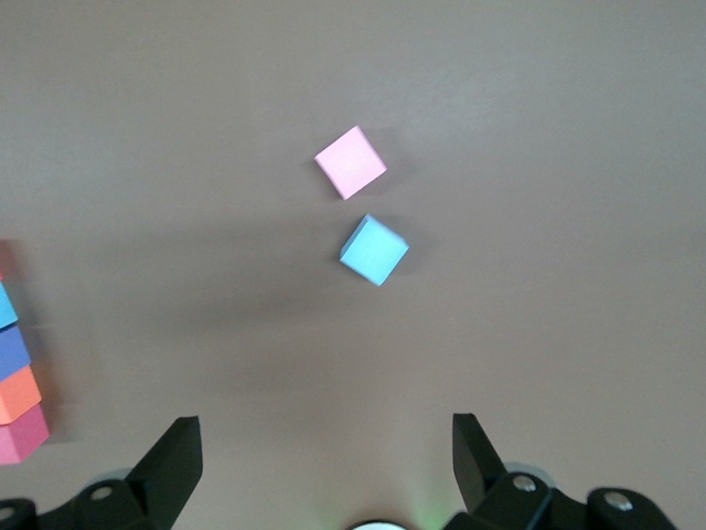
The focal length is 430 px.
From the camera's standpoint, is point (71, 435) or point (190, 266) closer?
point (190, 266)

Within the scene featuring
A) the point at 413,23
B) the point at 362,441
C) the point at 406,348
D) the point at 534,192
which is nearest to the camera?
the point at 413,23

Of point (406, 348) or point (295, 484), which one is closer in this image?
point (406, 348)

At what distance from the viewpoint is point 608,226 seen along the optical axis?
571 millimetres

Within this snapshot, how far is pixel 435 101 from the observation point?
53.2 cm

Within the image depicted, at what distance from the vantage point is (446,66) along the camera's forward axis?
522 millimetres

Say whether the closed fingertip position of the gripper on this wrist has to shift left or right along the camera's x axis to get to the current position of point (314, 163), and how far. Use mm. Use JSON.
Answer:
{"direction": "left", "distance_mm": 42}

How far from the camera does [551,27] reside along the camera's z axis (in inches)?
20.07

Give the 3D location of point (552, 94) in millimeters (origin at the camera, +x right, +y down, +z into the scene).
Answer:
(245, -215, 529)

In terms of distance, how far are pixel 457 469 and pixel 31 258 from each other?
65.7 centimetres

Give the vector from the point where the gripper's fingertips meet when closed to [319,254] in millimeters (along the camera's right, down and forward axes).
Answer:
(-39, -76, 419)

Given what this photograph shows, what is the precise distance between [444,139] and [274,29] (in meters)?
0.25

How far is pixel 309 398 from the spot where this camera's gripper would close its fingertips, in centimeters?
49.7

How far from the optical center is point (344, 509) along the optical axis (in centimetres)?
69.1

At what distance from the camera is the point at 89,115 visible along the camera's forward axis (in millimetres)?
536

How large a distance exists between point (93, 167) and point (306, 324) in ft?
1.15

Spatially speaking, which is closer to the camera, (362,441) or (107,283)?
(107,283)

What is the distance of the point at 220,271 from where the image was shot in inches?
23.17

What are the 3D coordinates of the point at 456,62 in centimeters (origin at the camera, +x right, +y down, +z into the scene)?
(12.3, -25.0, 52.0)

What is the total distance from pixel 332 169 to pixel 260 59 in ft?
0.55

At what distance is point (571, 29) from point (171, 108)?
501 millimetres

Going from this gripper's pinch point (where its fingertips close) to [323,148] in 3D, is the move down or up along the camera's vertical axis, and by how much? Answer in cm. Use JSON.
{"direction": "up", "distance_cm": 21.1}

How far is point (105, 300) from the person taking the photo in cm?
59.9

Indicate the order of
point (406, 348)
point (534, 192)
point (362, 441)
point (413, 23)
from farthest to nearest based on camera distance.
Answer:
1. point (362, 441)
2. point (406, 348)
3. point (534, 192)
4. point (413, 23)

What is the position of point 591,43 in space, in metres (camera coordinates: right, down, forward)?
(0.287, -0.271, 0.514)

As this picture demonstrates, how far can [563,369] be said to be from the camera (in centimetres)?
62.5

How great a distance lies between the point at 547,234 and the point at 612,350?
0.21 metres
